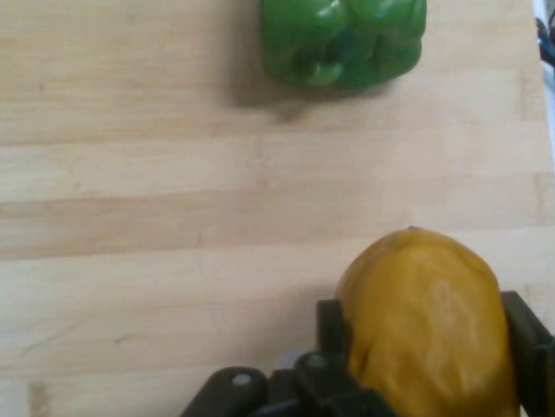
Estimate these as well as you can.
the surface at (225, 8) camera depth: 28.8 centimetres
estimated 3D distance, the surface at (475, 322) to the surface at (195, 133): 15.8 centimetres
the surface at (11, 190) z distance from camera: 27.4 centimetres
greater camera distance (the surface at (475, 322), the surface at (195, 133)): The surface at (195, 133)
distance from camera to the surface at (187, 317): 26.8 centimetres
sensor-to-surface at (217, 161) distance: 27.8 centimetres
